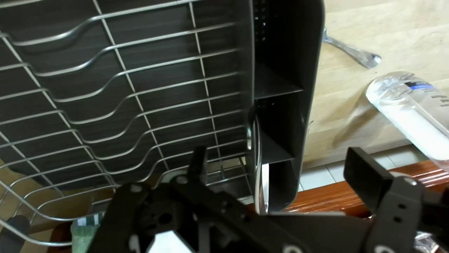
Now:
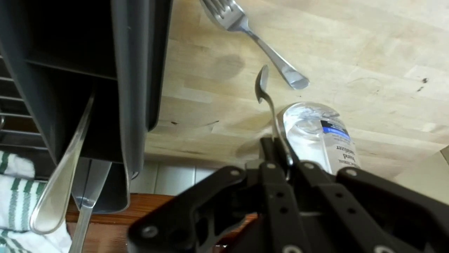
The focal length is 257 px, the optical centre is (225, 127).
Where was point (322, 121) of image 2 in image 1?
[406, 83]
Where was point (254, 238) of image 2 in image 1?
on the gripper
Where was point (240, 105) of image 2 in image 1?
[327, 100]
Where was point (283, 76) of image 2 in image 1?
[359, 61]
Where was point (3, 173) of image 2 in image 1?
hidden
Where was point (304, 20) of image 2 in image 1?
[364, 13]
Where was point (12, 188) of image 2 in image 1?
hidden
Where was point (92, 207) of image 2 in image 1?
[267, 209]
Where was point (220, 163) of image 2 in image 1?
[320, 160]
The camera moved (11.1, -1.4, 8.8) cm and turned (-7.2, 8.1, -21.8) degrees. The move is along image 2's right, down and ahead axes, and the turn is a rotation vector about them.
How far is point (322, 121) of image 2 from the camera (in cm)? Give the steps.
Match in image 1: (406, 83)
Lens distortion: small
With the camera's turn undone = (406, 83) rotated by (7.2, -8.1, 21.8) degrees = (367, 115)
Parallax in x = 367 - 322 = 45 px
Pixels from centre = 367 - 225 = 142 px
Depth = (focal length * move right - pixels from centre * move ahead) / parallax = (257 * 11.1 - 142 * 8.8) / 45 = (2852.7 - 1249.6) / 45 = 1603.1 / 45 = 35.6 cm
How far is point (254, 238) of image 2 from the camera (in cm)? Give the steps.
Match in image 1: it moves with the camera, so can't triangulate
Estimated depth ~ 8.4 cm
